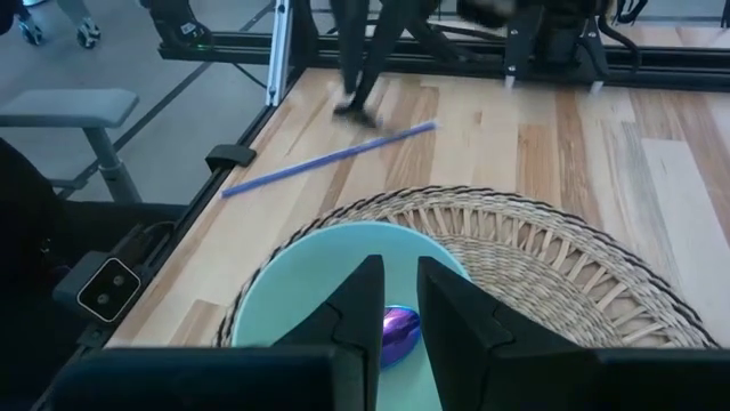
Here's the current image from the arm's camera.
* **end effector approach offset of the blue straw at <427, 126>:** 38 centimetres
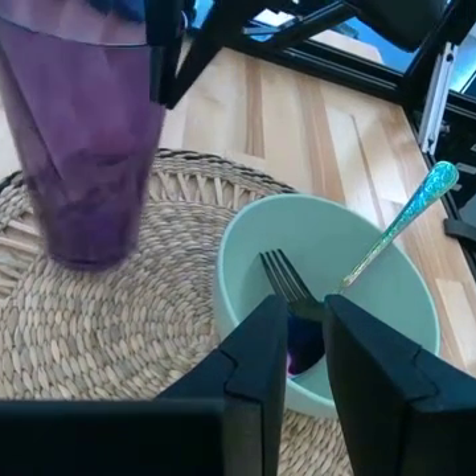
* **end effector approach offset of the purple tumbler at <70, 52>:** 9 centimetres
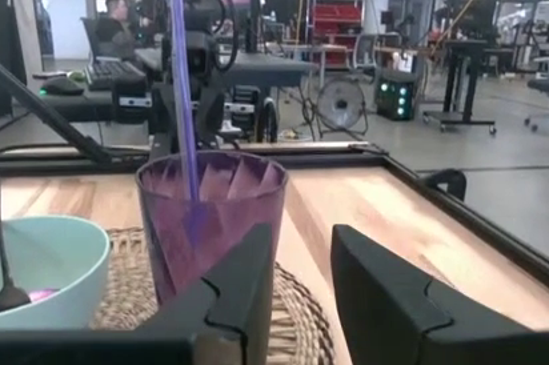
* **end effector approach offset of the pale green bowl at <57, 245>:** 24 centimetres
